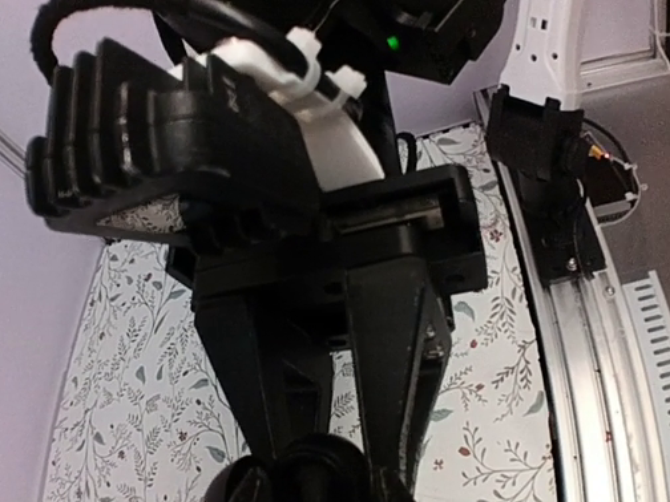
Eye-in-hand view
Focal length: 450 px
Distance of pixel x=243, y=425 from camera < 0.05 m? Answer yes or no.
no
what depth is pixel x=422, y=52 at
~0.184 m
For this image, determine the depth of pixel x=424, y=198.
~0.125 m
